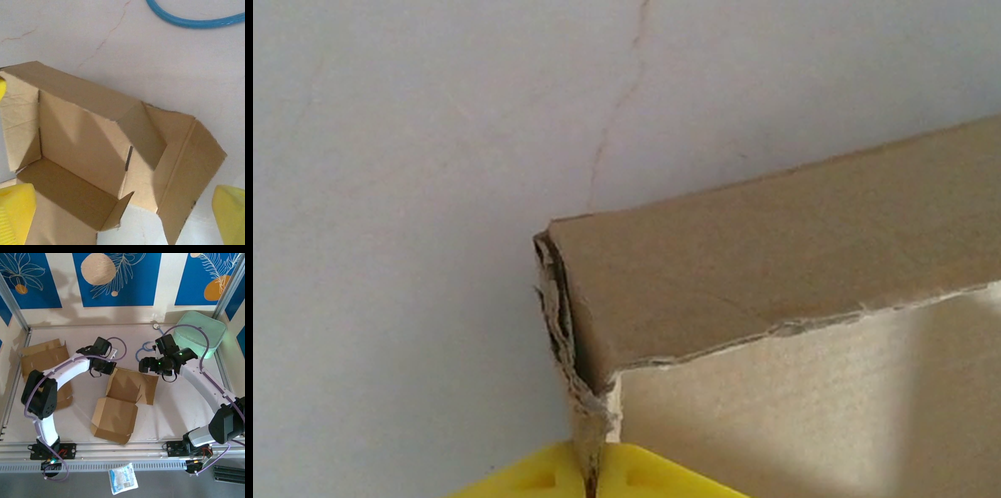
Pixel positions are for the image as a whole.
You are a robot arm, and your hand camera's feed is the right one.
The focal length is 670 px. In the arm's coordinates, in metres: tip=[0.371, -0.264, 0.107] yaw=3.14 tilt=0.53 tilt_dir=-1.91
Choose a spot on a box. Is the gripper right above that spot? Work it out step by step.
Box: at (853, 237)
Where the gripper would land: (532, 382)
Error right in the picture: about 0.045 m
Error up in the picture: about 0.035 m
Picture right, in the arm's axes = (cos(yaw), sin(yaw)) = (cos(3.14), sin(3.14)) = (-1.000, 0.002)
Picture up, in the arm's axes = (-sin(yaw), cos(yaw)) = (-0.002, -1.000)
Move = error right * picture right + error up * picture up = 0.045 * (-1.000, 0.002) + 0.035 * (-0.002, -1.000) = (-0.045, -0.035) m
New position = tip + move = (0.371, -0.264) + (-0.045, -0.035) = (0.326, -0.299) m
Length of the move = sqrt((-0.045)^2 + (-0.035)^2) = 0.057 m
Lined up (within 0.02 m)? 0.057 >= 0.02, so no
